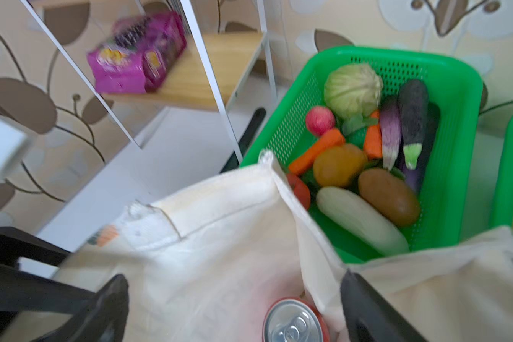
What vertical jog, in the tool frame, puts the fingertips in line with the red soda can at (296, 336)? down by 167mm
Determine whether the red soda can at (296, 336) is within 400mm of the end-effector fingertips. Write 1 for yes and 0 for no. 1
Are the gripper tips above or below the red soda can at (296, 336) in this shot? above
